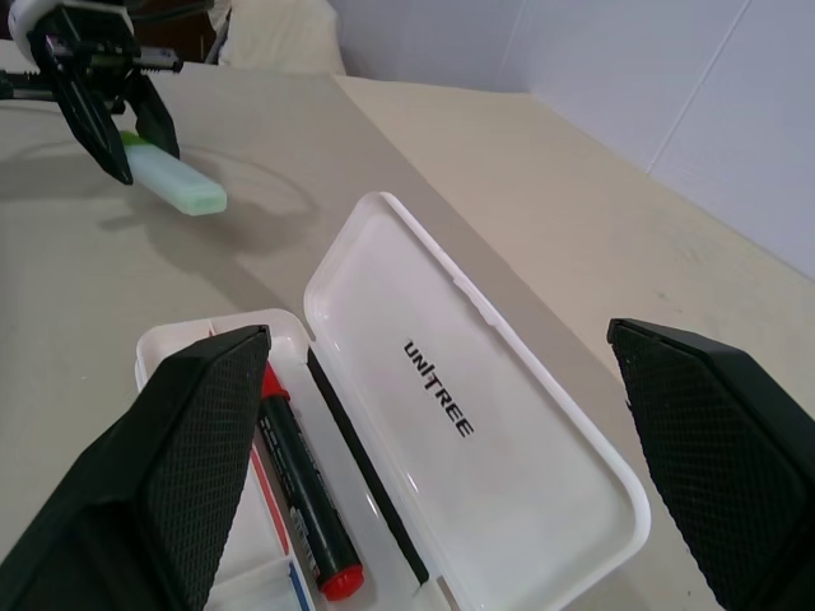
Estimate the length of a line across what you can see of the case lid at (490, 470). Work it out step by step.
Actual span ≈ 19.3 cm
Edge pixels: (321, 264), (586, 588)
Apparent span = √((586 − 321)² + (588 − 264)²) = 419 px
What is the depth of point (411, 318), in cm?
23.7
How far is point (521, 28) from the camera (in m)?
0.866
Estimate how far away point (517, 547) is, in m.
0.185
